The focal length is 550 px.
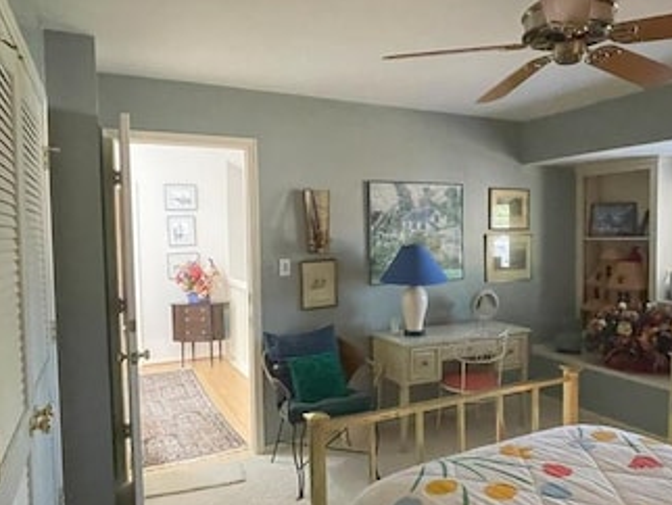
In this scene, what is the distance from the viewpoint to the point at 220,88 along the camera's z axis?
11.8 feet

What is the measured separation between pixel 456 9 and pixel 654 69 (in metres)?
0.83

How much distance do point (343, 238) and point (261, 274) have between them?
24.5 inches

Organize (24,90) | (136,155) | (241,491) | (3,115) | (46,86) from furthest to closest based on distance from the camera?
(136,155) → (241,491) → (46,86) → (24,90) → (3,115)

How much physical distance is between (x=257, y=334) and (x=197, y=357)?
10.5 ft

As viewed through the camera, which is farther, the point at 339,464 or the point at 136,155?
the point at 136,155

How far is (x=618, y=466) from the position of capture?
1601 millimetres

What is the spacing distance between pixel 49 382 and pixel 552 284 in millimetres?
3851

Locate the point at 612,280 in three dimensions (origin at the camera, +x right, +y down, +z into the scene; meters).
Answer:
(2.34, 0.24, 4.37)

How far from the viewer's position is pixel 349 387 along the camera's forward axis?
375 cm

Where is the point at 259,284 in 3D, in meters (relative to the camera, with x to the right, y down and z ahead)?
(-0.48, 0.22, 3.74)

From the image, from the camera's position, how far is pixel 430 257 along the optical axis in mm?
3718

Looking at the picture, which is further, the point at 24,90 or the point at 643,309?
the point at 643,309

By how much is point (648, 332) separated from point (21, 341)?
3785mm

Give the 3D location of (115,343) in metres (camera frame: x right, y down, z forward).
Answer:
(-1.07, 0.46, 2.87)

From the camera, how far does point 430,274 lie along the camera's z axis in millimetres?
3668

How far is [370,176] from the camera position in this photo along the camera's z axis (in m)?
3.99

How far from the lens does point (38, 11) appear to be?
2449 mm

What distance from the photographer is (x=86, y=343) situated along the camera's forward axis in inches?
110

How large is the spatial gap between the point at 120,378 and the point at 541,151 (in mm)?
3371

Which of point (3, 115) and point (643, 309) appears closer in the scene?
point (3, 115)

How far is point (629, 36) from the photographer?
1.70 metres

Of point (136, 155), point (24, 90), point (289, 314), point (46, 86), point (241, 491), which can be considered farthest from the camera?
point (136, 155)
